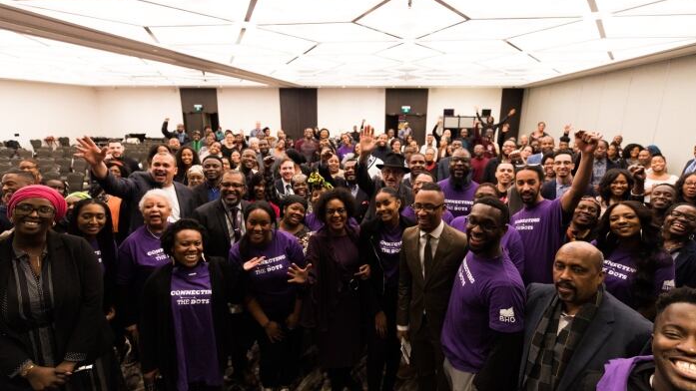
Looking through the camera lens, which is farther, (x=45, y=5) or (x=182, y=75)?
(x=182, y=75)

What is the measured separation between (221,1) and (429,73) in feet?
24.0

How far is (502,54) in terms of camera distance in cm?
641

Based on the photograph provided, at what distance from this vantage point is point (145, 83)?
45.8ft

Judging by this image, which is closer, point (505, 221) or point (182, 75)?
point (505, 221)

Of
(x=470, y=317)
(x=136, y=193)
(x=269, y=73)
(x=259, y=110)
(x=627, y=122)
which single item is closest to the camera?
(x=470, y=317)

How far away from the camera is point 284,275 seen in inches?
89.6

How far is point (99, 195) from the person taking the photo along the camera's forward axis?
161 inches

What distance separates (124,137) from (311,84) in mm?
10462

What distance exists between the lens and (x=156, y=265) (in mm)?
2266

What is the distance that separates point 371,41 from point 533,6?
100 inches

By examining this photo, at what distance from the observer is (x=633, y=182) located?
3.02 m

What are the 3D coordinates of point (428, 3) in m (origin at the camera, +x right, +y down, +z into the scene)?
(0.90, -2.15, 3.60)

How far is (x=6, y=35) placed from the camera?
18.0 ft

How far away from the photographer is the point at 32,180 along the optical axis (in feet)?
9.74

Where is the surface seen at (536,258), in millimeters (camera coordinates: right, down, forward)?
(1421, 476, 2405)

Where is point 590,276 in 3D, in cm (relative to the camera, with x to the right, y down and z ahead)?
(101, 34, 133)

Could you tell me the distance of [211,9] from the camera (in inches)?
151

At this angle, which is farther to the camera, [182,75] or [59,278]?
[182,75]

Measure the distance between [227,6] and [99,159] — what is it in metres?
2.26

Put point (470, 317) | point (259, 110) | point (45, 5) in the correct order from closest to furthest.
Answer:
point (470, 317) < point (45, 5) < point (259, 110)

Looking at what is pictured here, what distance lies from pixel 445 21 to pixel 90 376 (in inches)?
193

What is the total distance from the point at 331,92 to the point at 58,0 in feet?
40.3
